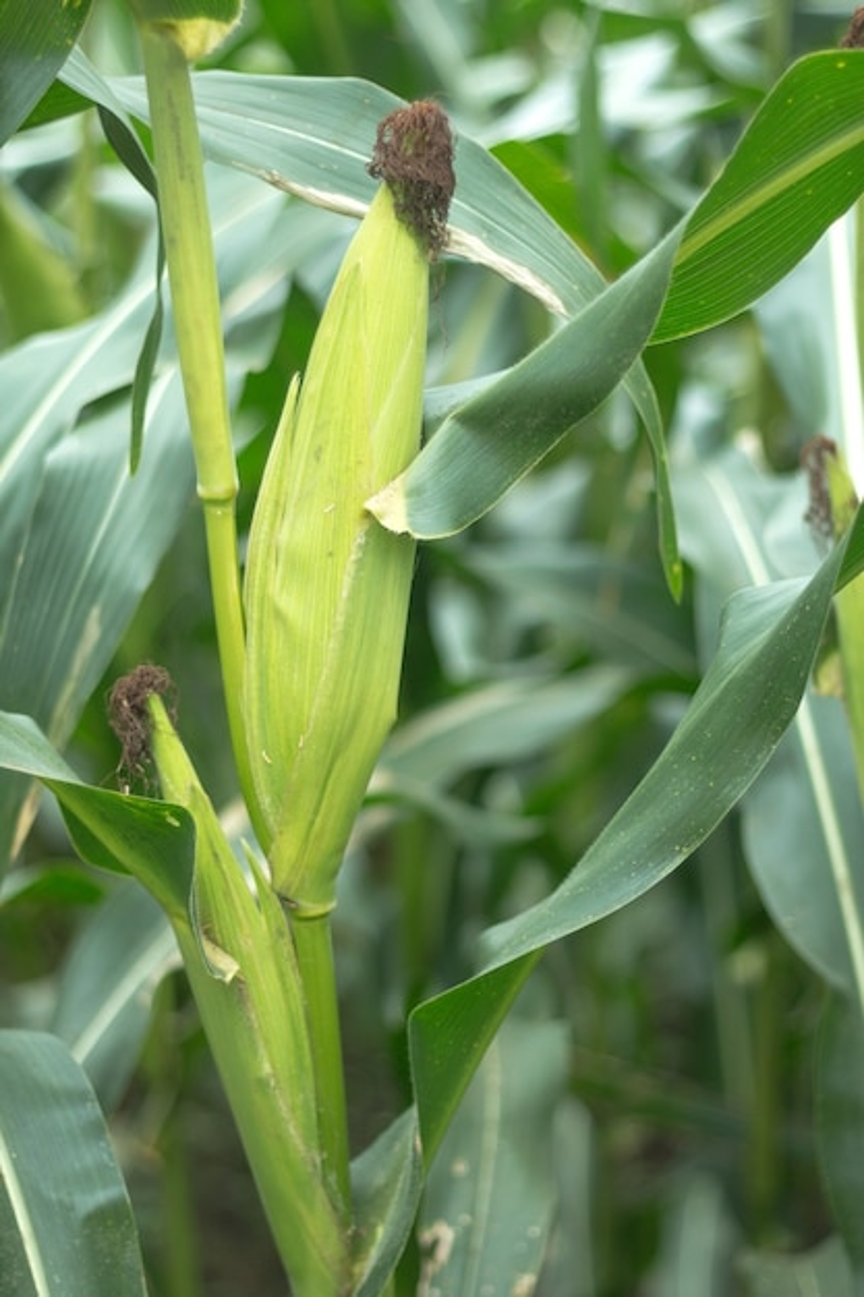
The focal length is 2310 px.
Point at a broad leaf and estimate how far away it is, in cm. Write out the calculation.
Location: (338, 179)
Opposite edges: (77, 54), (661, 427)
Apparent span = √((661 − 77)² + (427 − 54)²) = 693 px
Actual span ≈ 25.6 cm
Depth = focal length × actual span / apparent span = 2310 × 25.6 / 693 = 85.3 cm
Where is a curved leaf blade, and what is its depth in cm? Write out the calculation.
Location: (645, 821)
Opposite edges: (421, 1126), (862, 510)
Apparent span = √((862 − 421)² + (1126 − 510)²) = 758 px
Actual span ≈ 25.8 cm
Depth = focal length × actual span / apparent span = 2310 × 25.8 / 758 = 78.6 cm
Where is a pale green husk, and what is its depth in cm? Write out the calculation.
Location: (332, 560)
Opposite edges: (295, 902), (382, 193)
Apparent span = √((382 − 295)² + (902 − 193)²) = 714 px
Actual span ≈ 23.8 cm
Depth = focal length × actual span / apparent span = 2310 × 23.8 / 714 = 77.0 cm
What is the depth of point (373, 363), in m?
0.766
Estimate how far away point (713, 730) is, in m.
0.788
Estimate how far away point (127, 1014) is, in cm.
107.7
